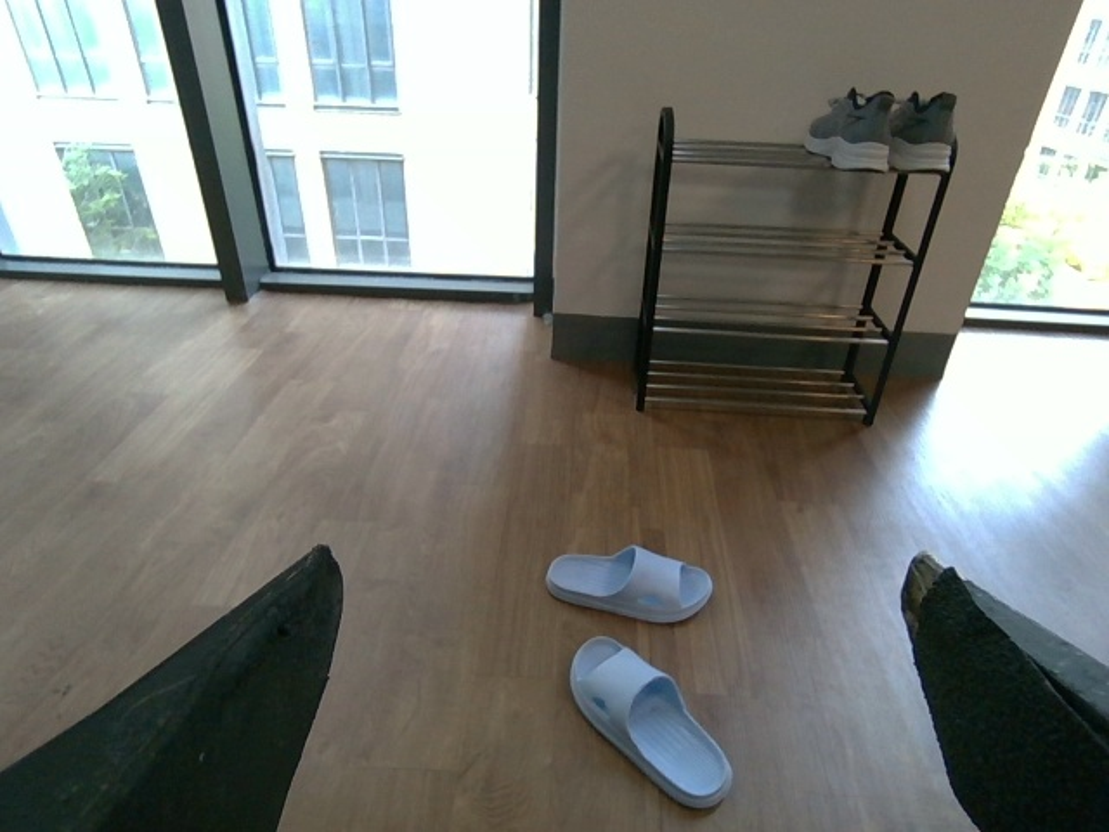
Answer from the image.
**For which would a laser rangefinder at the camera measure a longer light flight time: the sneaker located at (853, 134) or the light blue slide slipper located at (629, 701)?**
The sneaker.

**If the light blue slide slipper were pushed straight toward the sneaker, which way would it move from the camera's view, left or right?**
Right.

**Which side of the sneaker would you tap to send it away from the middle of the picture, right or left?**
Left.

